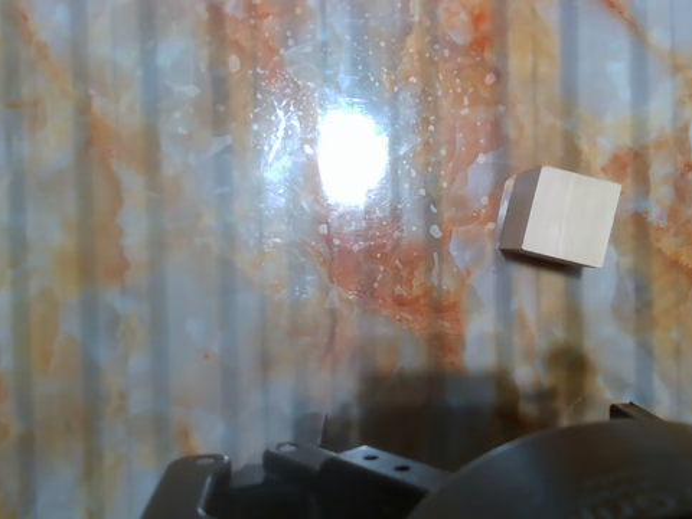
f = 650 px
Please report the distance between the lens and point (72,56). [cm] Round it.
43 centimetres
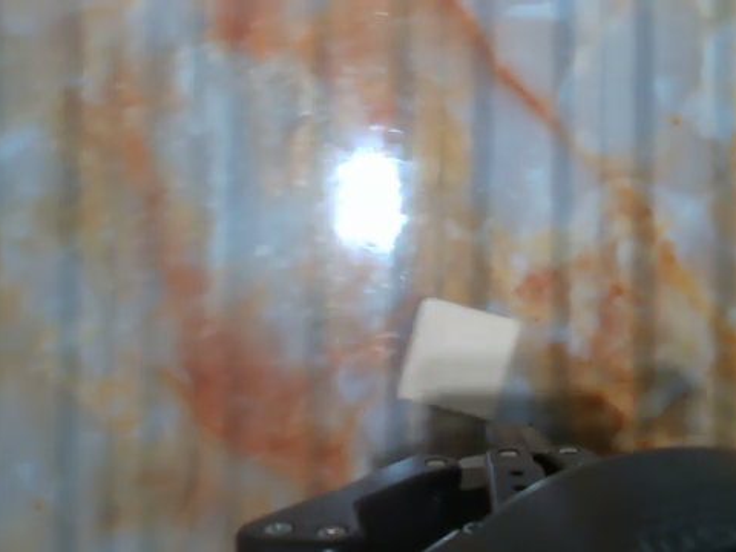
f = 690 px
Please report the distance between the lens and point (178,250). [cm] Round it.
39 centimetres
